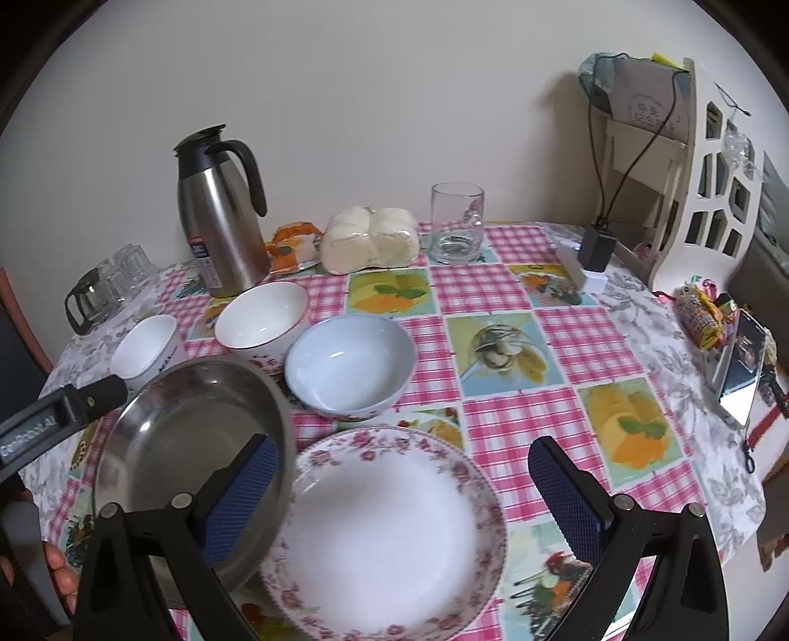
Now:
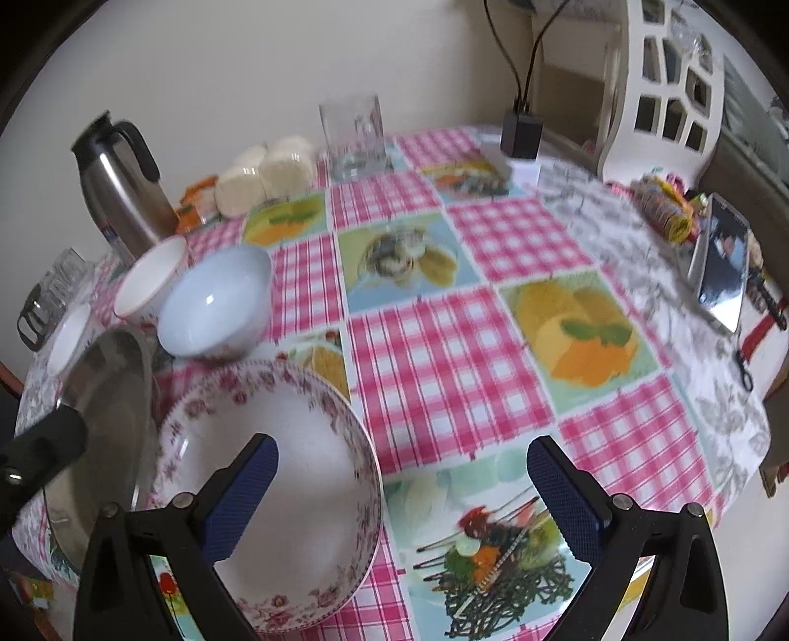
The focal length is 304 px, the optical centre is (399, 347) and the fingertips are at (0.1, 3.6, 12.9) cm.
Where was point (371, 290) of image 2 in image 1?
[480, 378]
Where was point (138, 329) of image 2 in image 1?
[257, 369]
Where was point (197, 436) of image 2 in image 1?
[316, 482]
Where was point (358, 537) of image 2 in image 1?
[478, 573]
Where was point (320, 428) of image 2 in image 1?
[446, 488]
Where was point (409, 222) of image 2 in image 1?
[507, 320]
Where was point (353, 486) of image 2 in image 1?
[474, 535]
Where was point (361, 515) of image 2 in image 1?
[480, 556]
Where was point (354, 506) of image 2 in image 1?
[474, 550]
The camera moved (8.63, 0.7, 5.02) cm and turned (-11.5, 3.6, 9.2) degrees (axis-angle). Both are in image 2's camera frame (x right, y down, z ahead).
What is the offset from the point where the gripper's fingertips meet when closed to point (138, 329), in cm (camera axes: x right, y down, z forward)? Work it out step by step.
Same point in image 1: (257, 369)
Lens distortion: too large to triangulate
Depth: about 18.1 cm
Right of the camera: about -21.6 cm
Down from the camera: about -1.5 cm
Offset = (right, down, depth) - fingertips = (-21.6, -1.5, 18.1) - (0.1, 3.6, 12.9) = (-21.7, -5.1, 5.2) cm
Would the fingertips close on that exact spot? no
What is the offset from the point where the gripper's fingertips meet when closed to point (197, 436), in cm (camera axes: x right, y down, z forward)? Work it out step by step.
Same point in image 1: (316, 482)
Lens distortion: too large to triangulate
Depth: about 18.5 cm
Right of the camera: about -15.3 cm
Down from the camera: about 6.7 cm
Offset = (right, down, depth) - fingertips = (-15.3, 6.7, 18.5) - (0.1, 3.6, 12.9) = (-15.4, 3.1, 5.6) cm
Would the fingertips close on that exact spot? no
